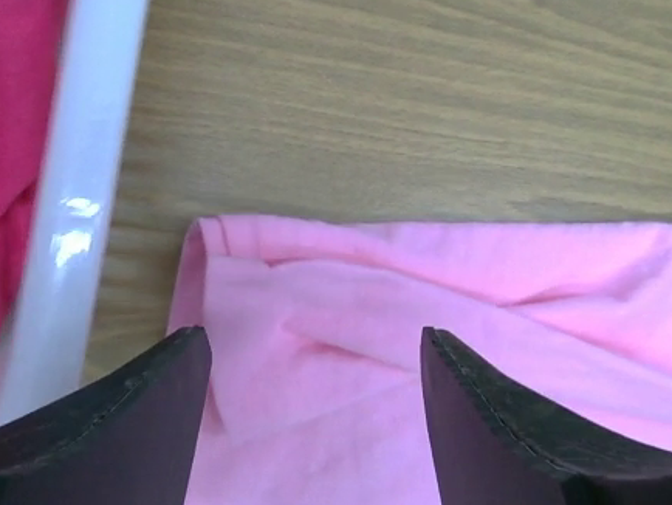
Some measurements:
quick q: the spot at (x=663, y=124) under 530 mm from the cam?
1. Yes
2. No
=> 1
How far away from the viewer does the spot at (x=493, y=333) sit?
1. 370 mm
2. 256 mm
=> 2
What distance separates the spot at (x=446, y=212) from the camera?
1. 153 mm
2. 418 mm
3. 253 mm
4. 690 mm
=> 3
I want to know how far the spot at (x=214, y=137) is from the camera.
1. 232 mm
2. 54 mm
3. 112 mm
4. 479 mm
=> 1
